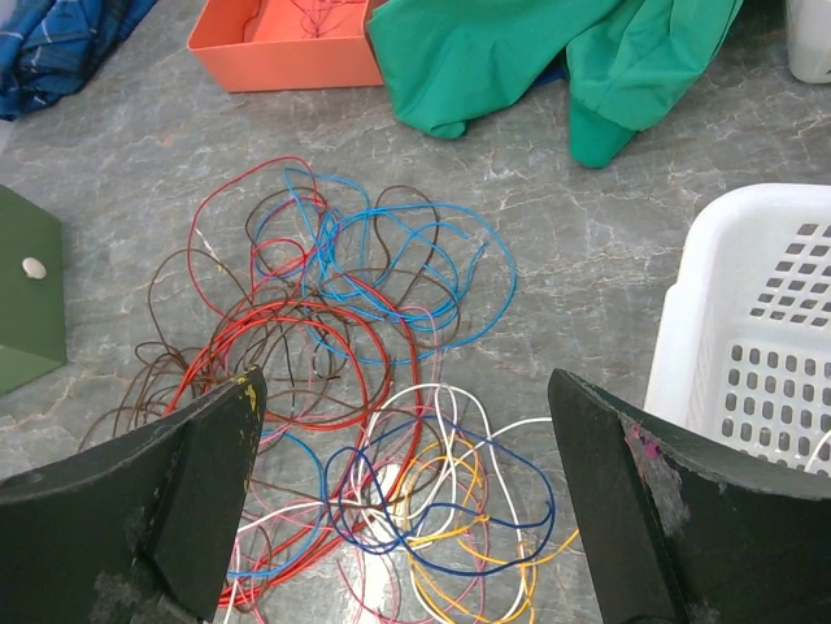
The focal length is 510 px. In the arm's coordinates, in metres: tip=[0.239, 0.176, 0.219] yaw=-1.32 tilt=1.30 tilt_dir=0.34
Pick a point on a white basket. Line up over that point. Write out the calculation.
White basket: pixel (740, 376)
Where the gripper would land: (502, 468)
Gap right in the picture: about 0.149 m
Gap up in the picture: about 0.046 m
Picture right, in the arm's axes = (cos(yaw), sin(yaw)) = (cos(-1.32), sin(-1.32)) = (0.248, -0.969)
Picture up, in the arm's axes = (-sin(yaw), cos(yaw)) = (0.969, 0.248)
Move = gap right * picture right + gap up * picture up = 0.149 * (0.248, -0.969) + 0.046 * (0.969, 0.248) = (0.082, -0.133) m
New position = tip + move = (0.239, 0.176) + (0.082, -0.133) = (0.321, 0.043) m
Distance to move = sqrt(0.082^2 + (-0.133)^2) = 0.156 m
Already lined up (within 0.02 m)? 0.156 >= 0.02, so no
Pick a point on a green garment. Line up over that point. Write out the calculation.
Green garment: pixel (460, 59)
Where the gripper would land: (502, 468)
Gap right in the picture: about 0.000 m
Gap up in the picture: about 0.307 m
Picture right, in the arm's axes = (cos(yaw), sin(yaw)) = (cos(-1.32), sin(-1.32)) = (0.248, -0.969)
Picture up, in the arm's axes = (-sin(yaw), cos(yaw)) = (0.969, 0.248)
Move = gap right * picture right + gap up * picture up = 0.000 * (0.248, -0.969) + 0.307 * (0.969, 0.248) = (0.297, 0.076) m
New position = tip + move = (0.239, 0.176) + (0.297, 0.076) = (0.536, 0.252) m
Distance to move = sqrt(0.297^2 + 0.076^2) = 0.307 m
Already lined up (within 0.02 m)? 0.307 >= 0.02, so no
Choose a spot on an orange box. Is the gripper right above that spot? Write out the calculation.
Orange box: pixel (255, 44)
Where the gripper would land: (502, 468)
Gap right in the picture: about -0.187 m
Gap up in the picture: about 0.375 m
Picture right, in the arm's axes = (cos(yaw), sin(yaw)) = (cos(-1.32), sin(-1.32)) = (0.248, -0.969)
Picture up, in the arm's axes = (-sin(yaw), cos(yaw)) = (0.969, 0.248)
Move = gap right * picture right + gap up * picture up = -0.187 * (0.248, -0.969) + 0.375 * (0.969, 0.248) = (0.317, 0.274) m
New position = tip + move = (0.239, 0.176) + (0.317, 0.274) = (0.556, 0.450) m
Distance to move = sqrt(0.317^2 + 0.274^2) = 0.419 m
Lined up (within 0.02 m)? 0.419 >= 0.02, so no
